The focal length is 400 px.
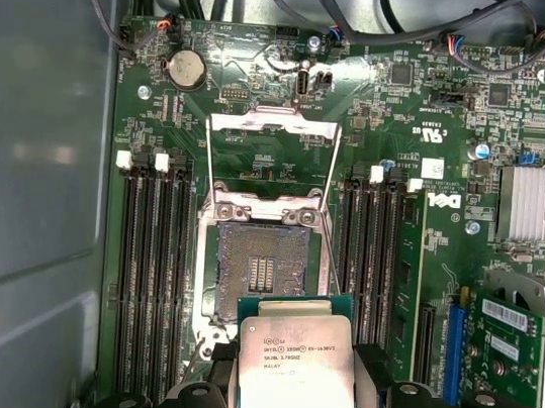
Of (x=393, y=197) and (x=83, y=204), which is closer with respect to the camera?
(x=83, y=204)

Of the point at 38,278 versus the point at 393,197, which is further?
the point at 393,197

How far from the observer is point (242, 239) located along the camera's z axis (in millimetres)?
227

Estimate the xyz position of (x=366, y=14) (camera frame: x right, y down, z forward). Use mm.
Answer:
(58, -116, 242)

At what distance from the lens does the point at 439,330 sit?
235mm

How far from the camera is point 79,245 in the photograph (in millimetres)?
203

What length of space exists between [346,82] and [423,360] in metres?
0.166

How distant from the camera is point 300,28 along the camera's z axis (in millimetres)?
228

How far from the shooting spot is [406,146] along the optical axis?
23.1 centimetres

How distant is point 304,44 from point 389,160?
0.083m

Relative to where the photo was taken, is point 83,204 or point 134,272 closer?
point 83,204

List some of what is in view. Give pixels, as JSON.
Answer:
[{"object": "thin silvery cpu cover", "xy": [273, 123]}]

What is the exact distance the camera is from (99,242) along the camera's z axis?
224mm

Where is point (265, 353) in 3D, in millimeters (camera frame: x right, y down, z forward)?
(-2, 53, 143)

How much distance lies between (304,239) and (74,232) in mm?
120

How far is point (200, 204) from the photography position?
0.229m

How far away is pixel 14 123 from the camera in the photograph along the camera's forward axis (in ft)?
0.471

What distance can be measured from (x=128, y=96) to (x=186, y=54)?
1.61 inches
